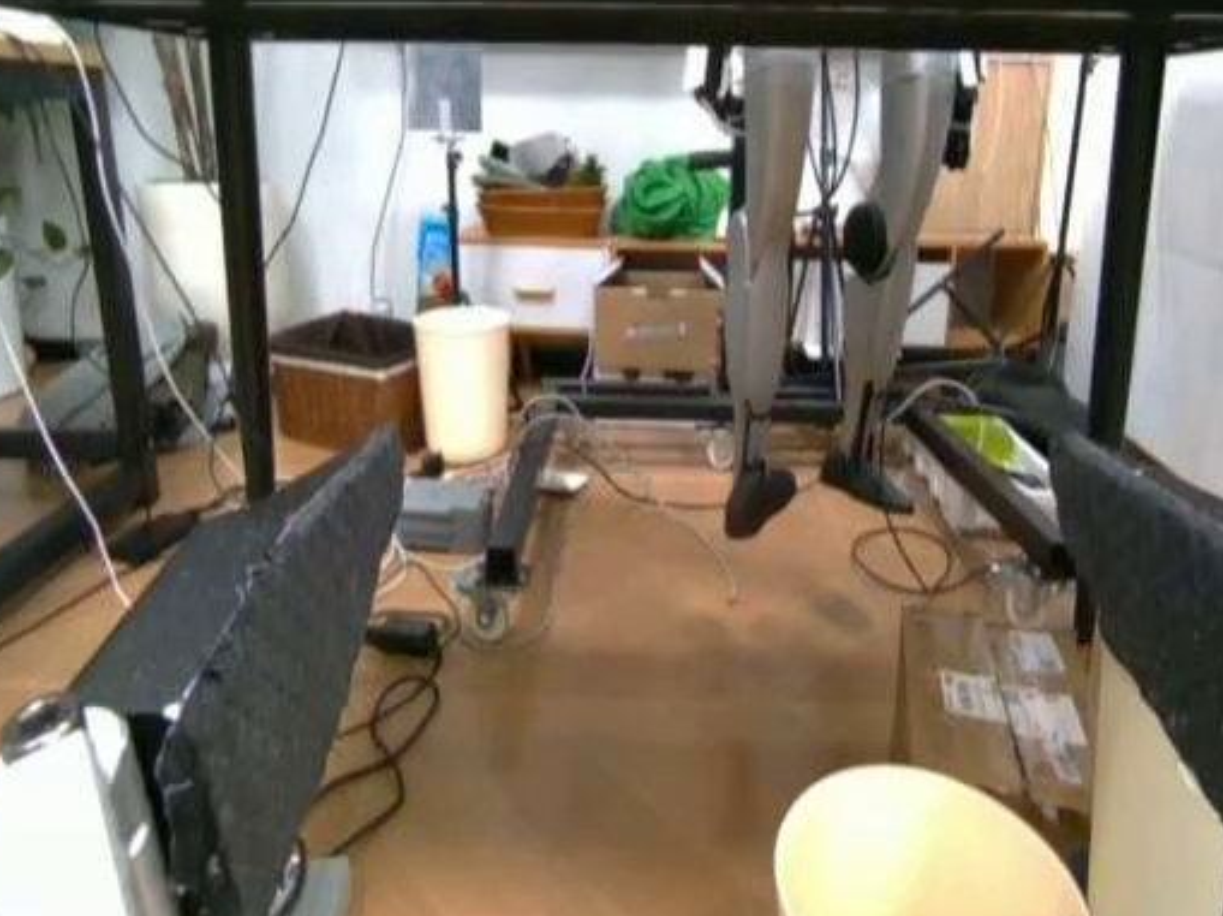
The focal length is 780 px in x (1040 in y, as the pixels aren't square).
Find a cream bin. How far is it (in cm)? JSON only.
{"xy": [926, 866], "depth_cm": 68.2}
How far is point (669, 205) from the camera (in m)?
2.33
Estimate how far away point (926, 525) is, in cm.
180.3
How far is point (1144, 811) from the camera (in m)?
0.49
